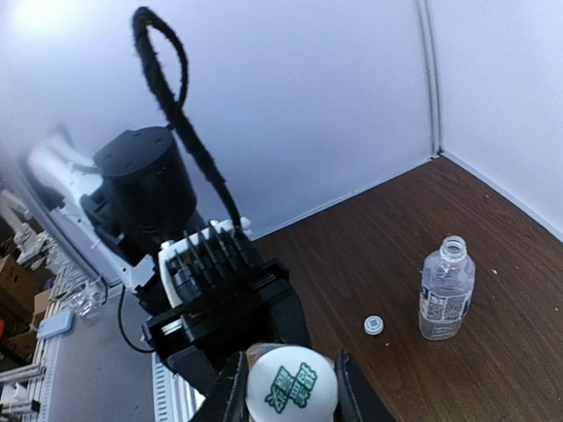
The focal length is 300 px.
**Were the wrist camera rolled upside down about its lens axis, would the bottle @ (449, 272) show up to the left or right of the white cap @ (292, 386)?
(A) right
(B) left**
B

**From the camera's view, which side of the gripper, left or right, is opposite the side the bottle @ (449, 272) is on?
(A) right
(B) left**
B

**Adding atmospheric haze in post, where far objects fade toward gray, which of the bottle @ (449, 272) or the white cap @ (292, 386) would keep more of its original color?
(A) the bottle
(B) the white cap**
B

